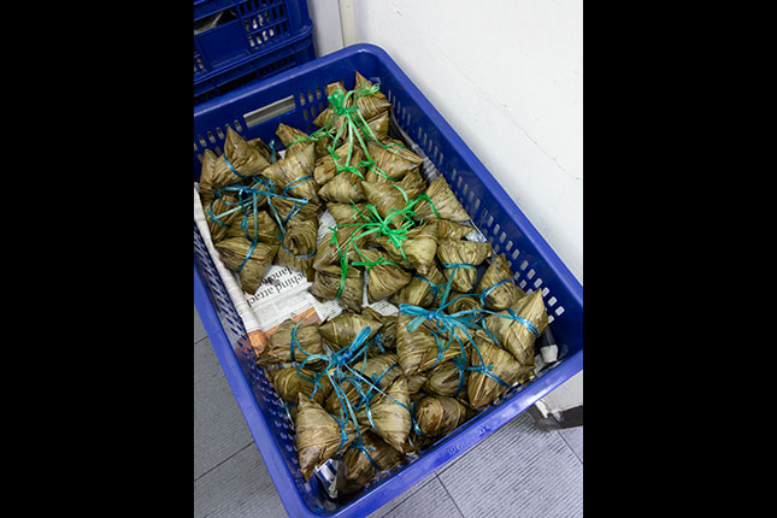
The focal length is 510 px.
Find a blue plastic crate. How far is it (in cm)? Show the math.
Pixel: (255, 68)
Edges: (194, 94), (312, 43)
Size in the image = √((312 − 194)² + (94 − 43)²) = 129 px
True size ≈ 28.0 cm
Distance from the camera = focal length × true size ÷ size in the image = 510 × 28.0 ÷ 129 = 110.7 cm
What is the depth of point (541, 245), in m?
0.876
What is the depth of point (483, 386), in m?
0.825
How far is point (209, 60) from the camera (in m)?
1.040
